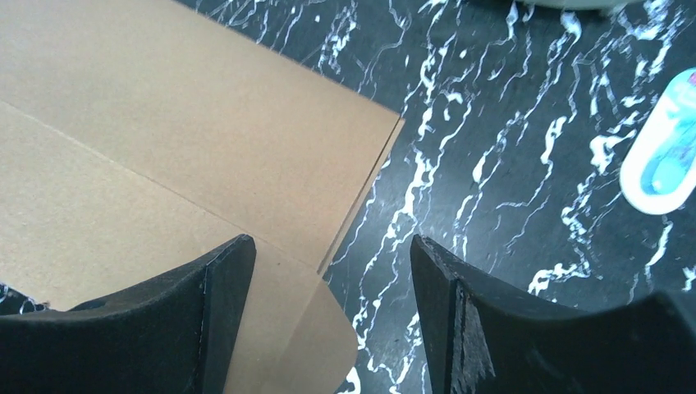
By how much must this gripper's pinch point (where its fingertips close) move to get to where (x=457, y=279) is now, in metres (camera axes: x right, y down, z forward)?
(0.037, 0.003, -0.055)

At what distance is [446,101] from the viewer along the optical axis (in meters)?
0.36

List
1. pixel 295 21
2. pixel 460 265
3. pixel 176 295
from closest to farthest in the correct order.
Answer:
pixel 176 295 < pixel 460 265 < pixel 295 21

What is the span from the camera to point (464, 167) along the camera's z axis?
14.04 inches

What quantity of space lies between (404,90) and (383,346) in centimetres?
25.4

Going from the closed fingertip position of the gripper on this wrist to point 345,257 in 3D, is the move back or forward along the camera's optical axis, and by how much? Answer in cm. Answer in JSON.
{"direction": "forward", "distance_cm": 19.7}

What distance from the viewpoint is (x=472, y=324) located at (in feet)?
0.26

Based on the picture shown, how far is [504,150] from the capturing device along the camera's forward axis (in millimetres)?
359

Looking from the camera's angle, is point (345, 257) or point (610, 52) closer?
point (345, 257)

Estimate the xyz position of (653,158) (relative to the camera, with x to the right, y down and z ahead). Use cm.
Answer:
(31.0, -4.3, 35.8)

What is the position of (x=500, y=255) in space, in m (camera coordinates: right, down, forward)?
(0.149, 0.054, 0.350)

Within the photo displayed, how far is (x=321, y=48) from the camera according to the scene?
14.34 inches

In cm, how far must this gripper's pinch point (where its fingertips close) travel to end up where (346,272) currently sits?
20.2

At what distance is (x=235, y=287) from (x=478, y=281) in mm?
82

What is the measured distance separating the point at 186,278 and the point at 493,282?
0.08m

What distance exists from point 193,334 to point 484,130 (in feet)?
1.11

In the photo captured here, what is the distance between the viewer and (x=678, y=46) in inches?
14.68

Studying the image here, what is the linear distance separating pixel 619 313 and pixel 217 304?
0.325 ft

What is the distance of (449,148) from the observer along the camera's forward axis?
0.36 m

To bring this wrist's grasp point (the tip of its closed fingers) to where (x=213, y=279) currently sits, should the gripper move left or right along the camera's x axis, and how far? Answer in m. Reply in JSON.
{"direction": "left", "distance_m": 0.032}

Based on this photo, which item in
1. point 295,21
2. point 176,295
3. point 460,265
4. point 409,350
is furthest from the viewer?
point 295,21

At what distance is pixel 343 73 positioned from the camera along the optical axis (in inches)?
14.26

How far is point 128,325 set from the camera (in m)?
0.06

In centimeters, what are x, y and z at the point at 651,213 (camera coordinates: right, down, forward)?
(30.5, 1.2, 35.5)

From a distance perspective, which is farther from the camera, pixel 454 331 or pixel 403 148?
pixel 403 148

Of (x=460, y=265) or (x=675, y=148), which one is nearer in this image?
(x=460, y=265)

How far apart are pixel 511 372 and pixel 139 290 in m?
0.08
